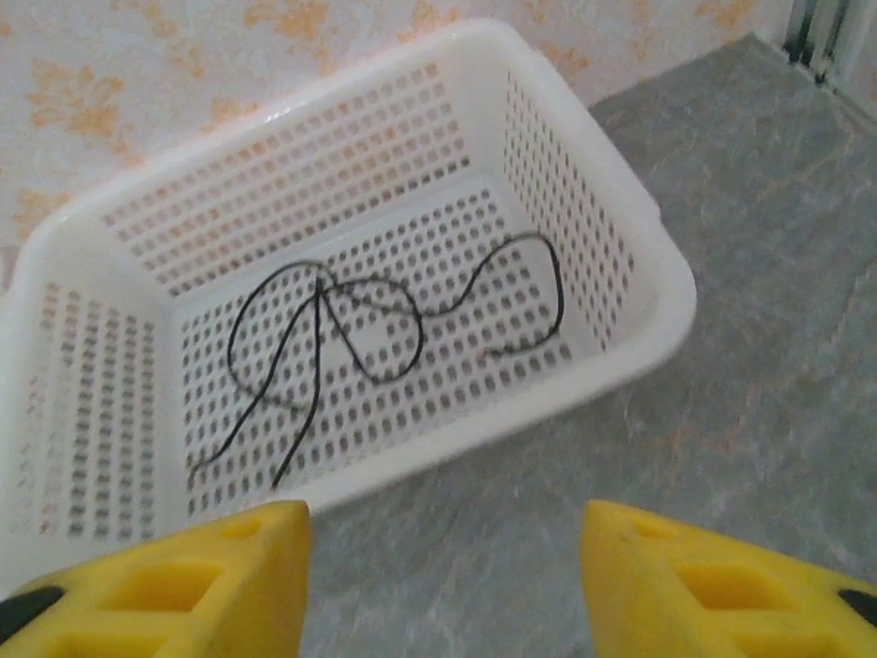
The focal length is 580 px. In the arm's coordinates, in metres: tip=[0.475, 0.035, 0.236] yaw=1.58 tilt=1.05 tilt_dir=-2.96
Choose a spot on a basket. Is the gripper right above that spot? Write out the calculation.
Basket: pixel (450, 144)
Spot straight below the gripper: (582, 627)
Gap right in the picture ≈ -0.049 m
Gap up in the picture ≈ 0.302 m
Picture right, in the arm's axes = (cos(yaw), sin(yaw)) = (cos(1.58), sin(1.58)) = (-0.009, 1.000)
Picture up, in the arm's axes = (-sin(yaw), cos(yaw)) = (-1.000, -0.009)
Move = gap right × picture right + gap up × picture up = -0.049 × (-0.009, 1.000) + 0.302 × (-1.000, -0.009) = (-0.302, -0.052) m
Goal = tip + move = (0.475, 0.035) + (-0.302, -0.052) = (0.173, -0.017) m
Length of the move = √((-0.302)² + (-0.052)²) = 0.306 m
Lined up (within 0.02 m)? 0.306 ≥ 0.02, so no
